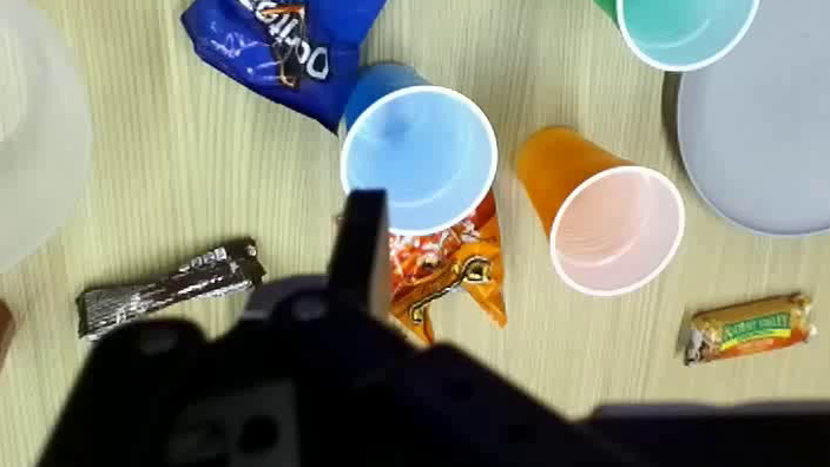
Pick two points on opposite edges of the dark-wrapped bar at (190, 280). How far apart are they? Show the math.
Actual span ~ 12.4 cm
Edges: (78, 316), (258, 259)
Span in the image = sqrt((258 - 78)**2 + (316 - 259)**2) = 189 px
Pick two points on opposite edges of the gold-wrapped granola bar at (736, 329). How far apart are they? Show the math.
Actual span ~ 11.9 cm
Edges: (681, 340), (808, 316)
Span in the image = sqrt((808 - 681)**2 + (340 - 316)**2) = 129 px
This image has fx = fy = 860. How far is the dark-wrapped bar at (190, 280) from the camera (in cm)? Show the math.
Depth = focal length * actual span / span in the image = 860 * 12.4 / 189 = 56.4 cm
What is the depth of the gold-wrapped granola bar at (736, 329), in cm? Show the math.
Depth = focal length * actual span / span in the image = 860 * 11.9 / 129 = 79.3 cm
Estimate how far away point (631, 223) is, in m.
0.614
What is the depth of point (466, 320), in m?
0.695
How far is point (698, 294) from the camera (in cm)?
74.3
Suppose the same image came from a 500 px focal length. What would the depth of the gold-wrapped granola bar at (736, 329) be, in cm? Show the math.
Depth = focal length * actual span / span in the image = 500 * 11.9 / 129 = 46.1 cm
